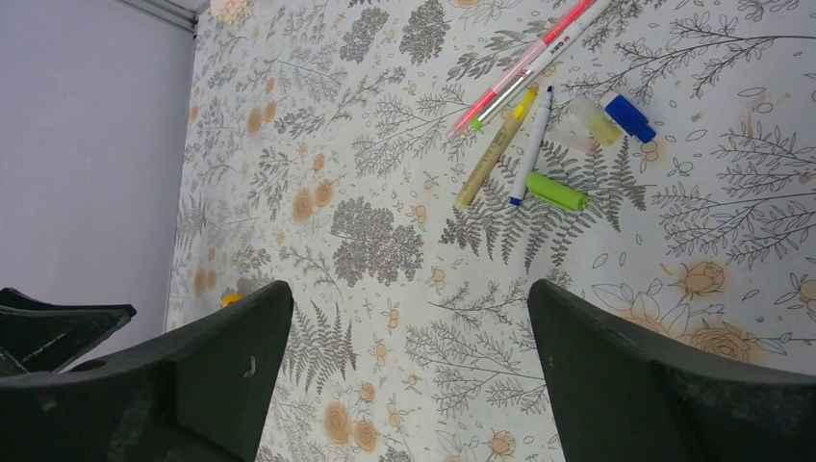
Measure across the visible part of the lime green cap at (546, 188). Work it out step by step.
True size ≈ 4.4 cm
Opposite edges: (526, 179), (583, 206)
Size in pixels = sqrt((583 - 526)^2 + (206 - 179)^2) = 63 px
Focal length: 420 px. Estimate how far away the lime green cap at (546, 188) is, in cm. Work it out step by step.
Distance from the camera = focal length * true size / size in pixels = 420 * 4.4 / 63 = 29.3 cm
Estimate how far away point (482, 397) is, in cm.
31.1
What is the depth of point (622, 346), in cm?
8.4
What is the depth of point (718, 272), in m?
0.23
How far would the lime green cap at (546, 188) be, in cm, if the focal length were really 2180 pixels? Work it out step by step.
Distance from the camera = focal length * true size / size in pixels = 2180 * 4.4 / 63 = 152.3 cm
